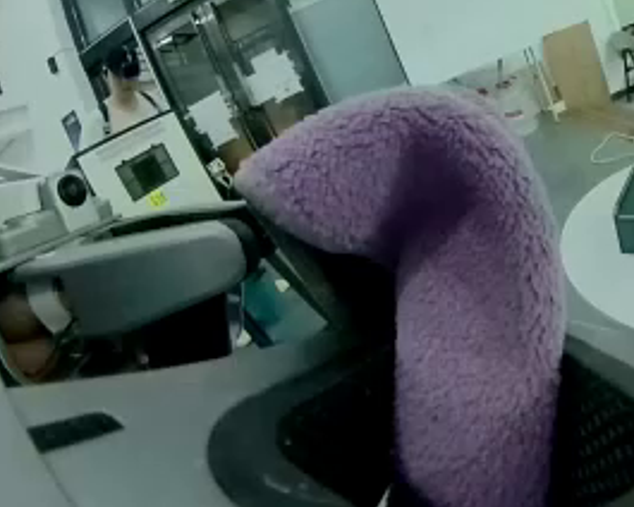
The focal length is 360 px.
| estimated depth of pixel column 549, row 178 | 1865 mm |
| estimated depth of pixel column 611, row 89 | 2600 mm |
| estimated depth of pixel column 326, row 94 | 3607 mm |
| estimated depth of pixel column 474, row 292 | 71 mm |
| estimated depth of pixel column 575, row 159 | 1851 mm |
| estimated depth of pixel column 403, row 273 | 80 mm |
